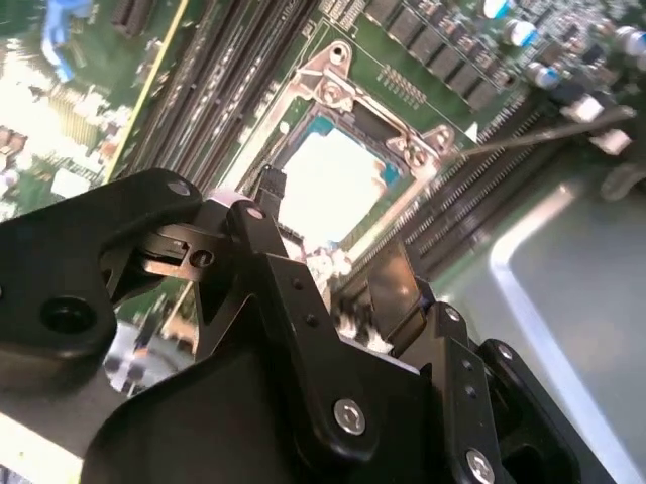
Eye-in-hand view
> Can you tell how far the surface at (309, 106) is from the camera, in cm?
16.0 centimeters
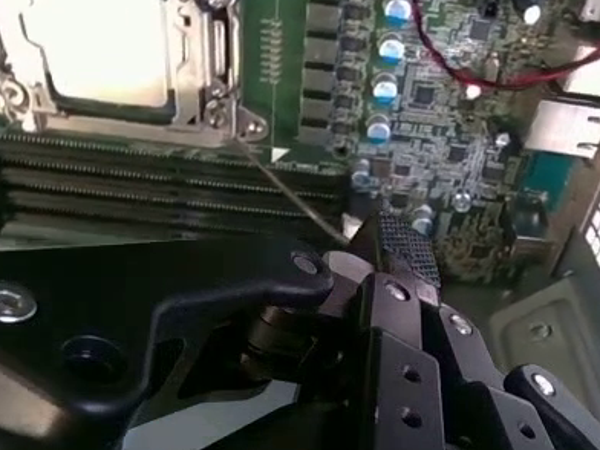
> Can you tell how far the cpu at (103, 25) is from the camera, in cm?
20.3 centimeters
